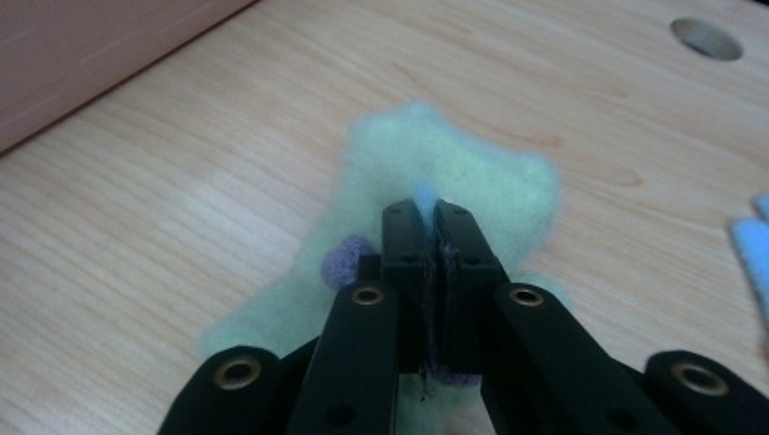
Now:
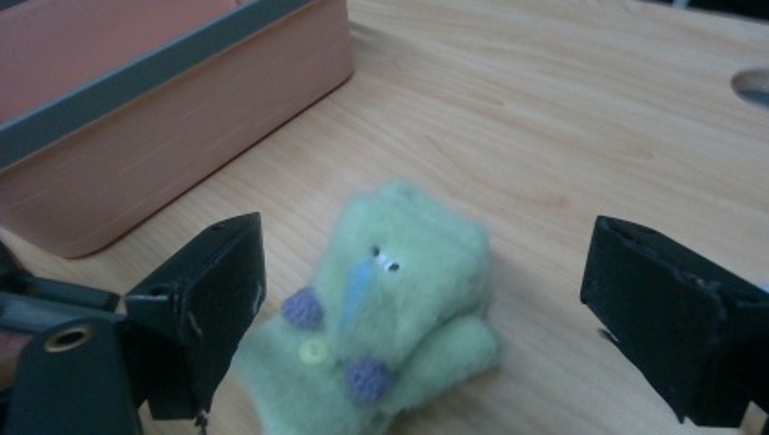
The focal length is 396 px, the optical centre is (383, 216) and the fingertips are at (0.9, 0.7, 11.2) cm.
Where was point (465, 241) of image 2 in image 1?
[533, 177]
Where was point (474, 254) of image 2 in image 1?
[551, 193]
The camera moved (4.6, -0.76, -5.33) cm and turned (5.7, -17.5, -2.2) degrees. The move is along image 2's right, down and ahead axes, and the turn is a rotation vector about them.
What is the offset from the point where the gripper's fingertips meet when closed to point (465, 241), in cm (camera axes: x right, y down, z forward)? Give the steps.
Match in image 1: (533, 177)
Lens distortion: small
Without the rotation = (533, 177) rotated by (-5.7, 17.5, 2.2) degrees = (695, 223)
Shift in x = 695 - 465 = 230 px
Pixels from centre = 695 - 383 = 312 px
Depth = (focal length * move right - pixels from centre * move ahead) / shift = (396 * 4.6 - 312 * (-5.33)) / 230 = (1821.6 - (-1662.96)) / 230 = 3484.56 / 230 = 15.2 cm
Right of the camera = (x - centre x) * depth / focal length = (465 - 383) * 15.2 / 396 = 3.1 cm
Down from the camera = (y - centre y) * depth / focal length = (241 - 216) * 15.2 / 396 = 1.0 cm
Offset = (right, down, depth) - fingertips = (3.1, 1.0, 15.2) - (0.9, 0.7, 11.2) = (2.2, 0.3, 4.0) cm
Between the fingers? no
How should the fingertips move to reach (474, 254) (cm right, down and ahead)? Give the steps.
Match in image 1: (551, 193)
Lens distortion: small
Without the rotation = (551, 193) rotated by (-5.7, 17.5, 2.2) degrees = (721, 243)
Shift in x = 721 - 474 = 247 px
Pixels from centre = 721 - 383 = 338 px
Depth = (focal length * move right - pixels from centre * move ahead) / shift = (396 * 4.6 - 338 * (-5.33)) / 247 = (1821.6 - (-1801.54)) / 247 = 3623.14 / 247 = 14.7 cm
Right of the camera = (x - centre x) * depth / focal length = (474 - 383) * 14.7 / 396 = 3.4 cm
Down from the camera = (y - centre y) * depth / focal length = (254 - 216) * 14.7 / 396 = 1.4 cm
Offset = (right, down, depth) - fingertips = (3.4, 1.4, 14.7) - (0.9, 0.7, 11.2) = (2.5, 0.7, 3.5) cm
Between the fingers? no
